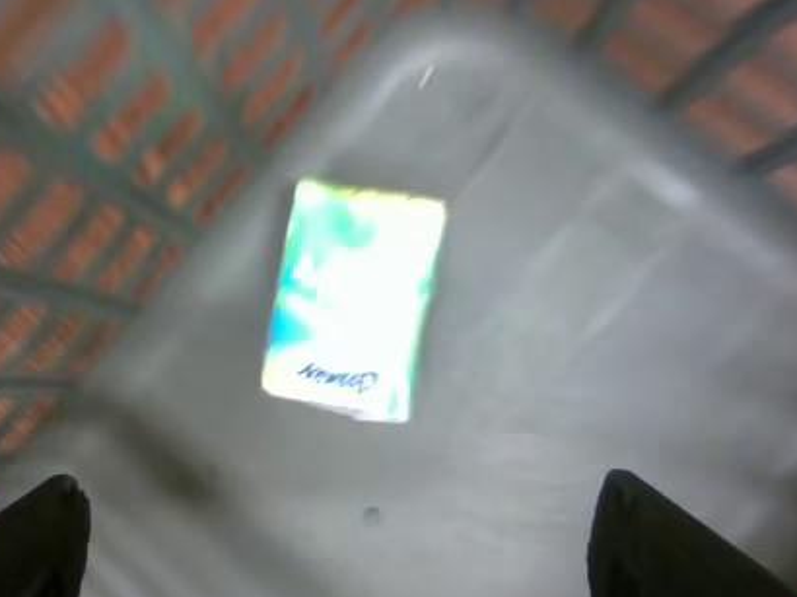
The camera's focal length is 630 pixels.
Does the pale green packet surpass 10cm in width?
A) Yes
B) No
Answer: B)
How far is the pale green packet from where the picture was taken?
A) 21cm
B) 33cm
C) 14cm
Answer: A)
Let me know the length of the pale green packet.
A) 4cm
B) 8cm
C) 22cm
D) 13cm
Answer: B)
